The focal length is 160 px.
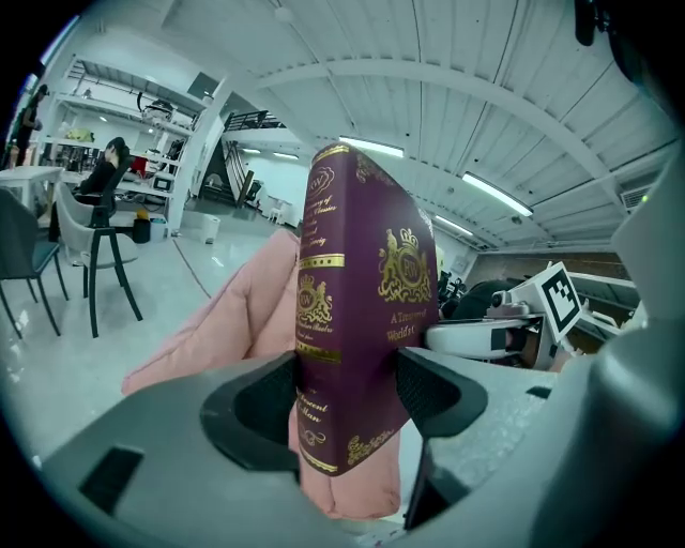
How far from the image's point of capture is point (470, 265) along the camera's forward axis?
15.161 feet

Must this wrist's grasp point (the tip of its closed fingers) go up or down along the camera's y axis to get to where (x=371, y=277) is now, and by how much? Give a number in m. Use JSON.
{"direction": "up", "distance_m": 0.050}

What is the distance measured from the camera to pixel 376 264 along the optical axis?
0.287 ft

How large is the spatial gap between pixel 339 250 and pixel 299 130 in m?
4.425

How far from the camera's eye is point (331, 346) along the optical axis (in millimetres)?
70

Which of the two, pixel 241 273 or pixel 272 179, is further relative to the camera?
pixel 272 179

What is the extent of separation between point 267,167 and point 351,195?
6274mm

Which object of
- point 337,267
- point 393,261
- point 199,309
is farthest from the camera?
point 199,309

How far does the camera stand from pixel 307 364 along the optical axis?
0.239ft

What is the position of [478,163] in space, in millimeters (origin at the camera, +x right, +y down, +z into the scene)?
(2121, -1681, 1789)

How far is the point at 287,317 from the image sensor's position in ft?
1.899

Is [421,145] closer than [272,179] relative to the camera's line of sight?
Yes

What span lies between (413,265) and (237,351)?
0.535 metres

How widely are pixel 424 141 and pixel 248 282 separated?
124.06 inches

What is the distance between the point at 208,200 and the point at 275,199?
2.009 meters

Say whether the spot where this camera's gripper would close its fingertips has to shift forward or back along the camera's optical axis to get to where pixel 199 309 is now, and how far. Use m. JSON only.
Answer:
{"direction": "forward", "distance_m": 0.252}

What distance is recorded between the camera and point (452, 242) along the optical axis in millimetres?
4710

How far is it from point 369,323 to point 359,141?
3162 mm

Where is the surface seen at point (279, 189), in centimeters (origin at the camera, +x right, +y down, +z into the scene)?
(-198.2, -256.6, 462.8)

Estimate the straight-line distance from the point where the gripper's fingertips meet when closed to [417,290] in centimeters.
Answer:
6.1

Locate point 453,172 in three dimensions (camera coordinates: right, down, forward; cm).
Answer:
(209.4, -186.3, 243.9)

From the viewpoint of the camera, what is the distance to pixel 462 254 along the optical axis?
4653 mm

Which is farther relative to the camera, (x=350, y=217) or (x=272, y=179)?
(x=272, y=179)

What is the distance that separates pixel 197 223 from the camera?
2.232 m

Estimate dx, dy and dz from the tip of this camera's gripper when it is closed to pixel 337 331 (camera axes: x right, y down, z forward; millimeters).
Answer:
(-10, -26, -40)

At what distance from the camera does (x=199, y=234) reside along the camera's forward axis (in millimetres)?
2169

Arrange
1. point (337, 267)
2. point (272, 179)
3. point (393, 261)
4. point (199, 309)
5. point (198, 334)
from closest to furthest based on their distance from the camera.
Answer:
point (337, 267), point (393, 261), point (198, 334), point (199, 309), point (272, 179)
